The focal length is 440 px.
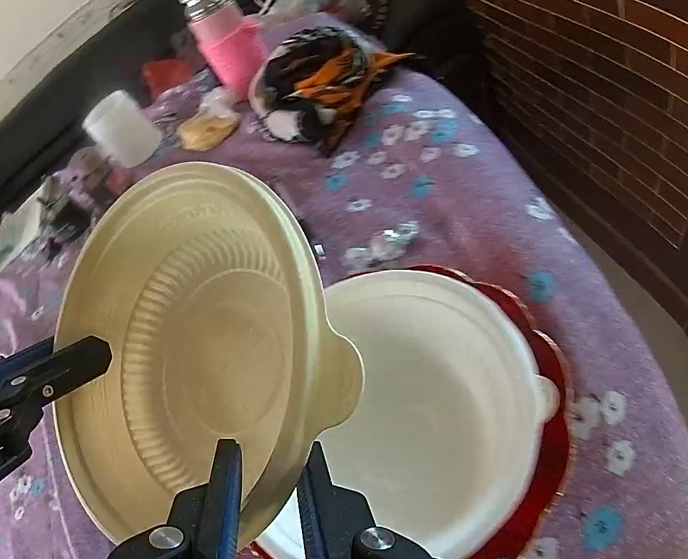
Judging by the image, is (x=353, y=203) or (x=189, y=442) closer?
(x=189, y=442)

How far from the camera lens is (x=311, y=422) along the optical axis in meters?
0.104

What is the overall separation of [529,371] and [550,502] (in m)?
0.073

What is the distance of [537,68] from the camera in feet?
3.056

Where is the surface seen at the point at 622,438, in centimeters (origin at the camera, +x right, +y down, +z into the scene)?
(17.1, 8.5, 21.1)

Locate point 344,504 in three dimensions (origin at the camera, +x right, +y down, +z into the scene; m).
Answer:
(0.001, 0.049, 0.087)

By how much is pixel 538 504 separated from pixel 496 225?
7.90 inches

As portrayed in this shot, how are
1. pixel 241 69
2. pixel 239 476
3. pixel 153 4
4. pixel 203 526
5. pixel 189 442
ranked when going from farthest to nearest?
pixel 153 4 > pixel 241 69 > pixel 189 442 > pixel 239 476 > pixel 203 526

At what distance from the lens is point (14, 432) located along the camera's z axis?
4.21 inches

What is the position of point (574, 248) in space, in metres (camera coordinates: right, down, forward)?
(0.172, -0.027, 0.292)

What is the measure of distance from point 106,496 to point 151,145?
60.1 cm

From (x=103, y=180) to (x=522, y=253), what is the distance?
53.5 cm

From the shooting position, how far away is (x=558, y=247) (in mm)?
291

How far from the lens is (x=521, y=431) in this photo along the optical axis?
166mm

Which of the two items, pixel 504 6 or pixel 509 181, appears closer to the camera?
pixel 509 181

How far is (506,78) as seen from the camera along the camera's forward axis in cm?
112.0

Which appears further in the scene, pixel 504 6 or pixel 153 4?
pixel 153 4

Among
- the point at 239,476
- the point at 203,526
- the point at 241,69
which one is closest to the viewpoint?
the point at 203,526

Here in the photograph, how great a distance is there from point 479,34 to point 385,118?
94.6 cm

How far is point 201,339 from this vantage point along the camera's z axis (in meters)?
0.166

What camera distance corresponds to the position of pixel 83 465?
14.6cm

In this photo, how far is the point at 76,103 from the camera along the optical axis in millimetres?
1355

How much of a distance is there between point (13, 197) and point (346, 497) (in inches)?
77.67
